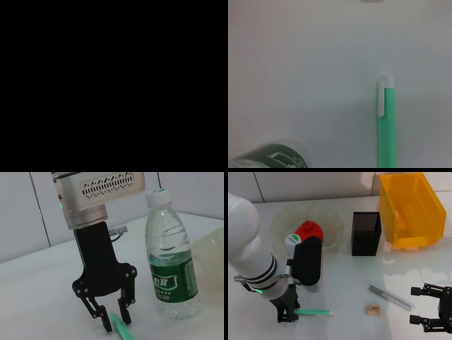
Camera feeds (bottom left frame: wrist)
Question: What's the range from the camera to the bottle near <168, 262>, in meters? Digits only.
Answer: 0.416

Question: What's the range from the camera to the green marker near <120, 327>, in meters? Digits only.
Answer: 0.425

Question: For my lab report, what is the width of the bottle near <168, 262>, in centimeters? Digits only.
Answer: 5.9

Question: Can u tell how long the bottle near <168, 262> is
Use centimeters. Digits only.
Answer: 17.7

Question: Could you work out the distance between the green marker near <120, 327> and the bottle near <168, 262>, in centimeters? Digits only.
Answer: 10.9

